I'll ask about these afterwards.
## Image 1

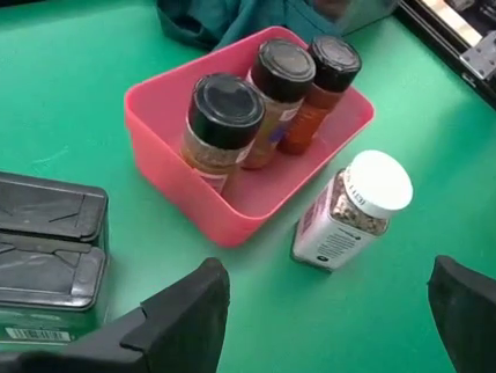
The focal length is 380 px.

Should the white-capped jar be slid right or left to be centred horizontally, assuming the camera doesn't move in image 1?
Left
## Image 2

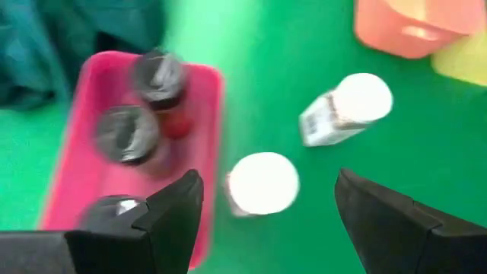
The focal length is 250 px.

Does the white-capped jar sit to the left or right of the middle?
Right
